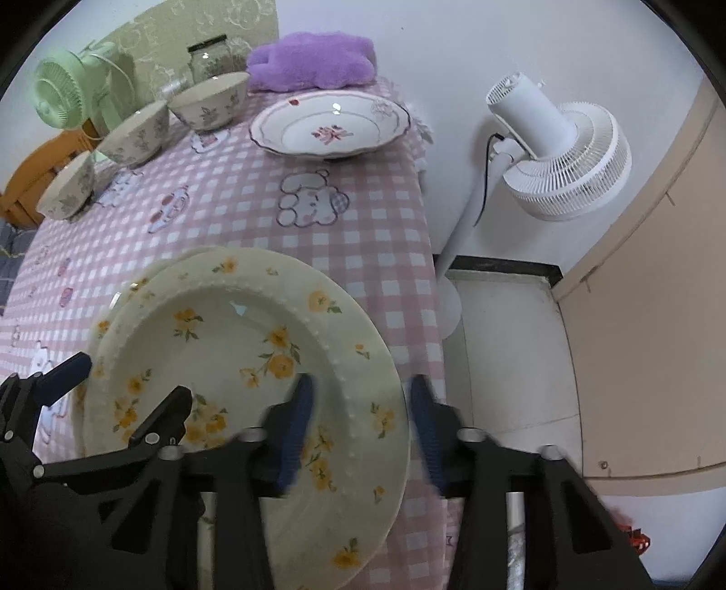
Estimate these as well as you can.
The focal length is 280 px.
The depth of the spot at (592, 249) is 0.758 m.
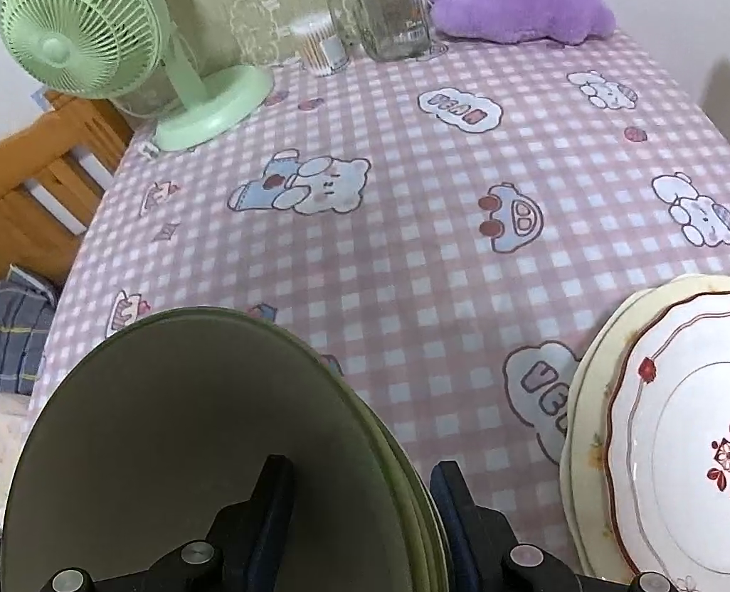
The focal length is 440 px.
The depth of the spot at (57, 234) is 0.789 m.
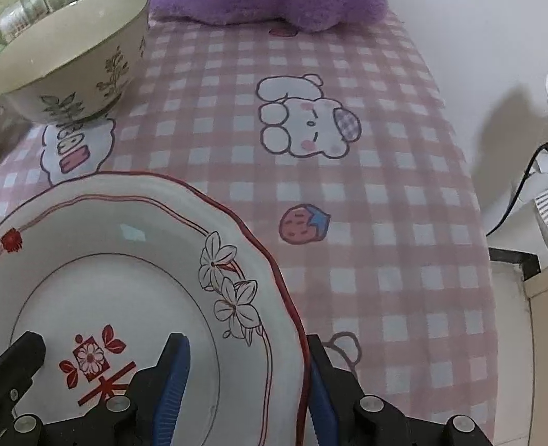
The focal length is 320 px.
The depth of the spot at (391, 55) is 0.233 m.
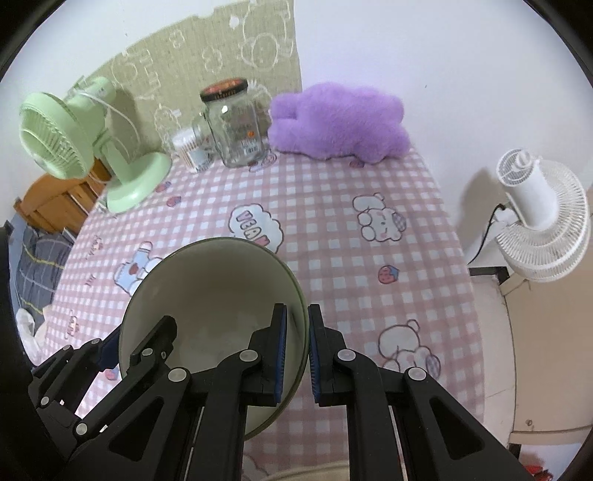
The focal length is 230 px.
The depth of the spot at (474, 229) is 0.601 m.
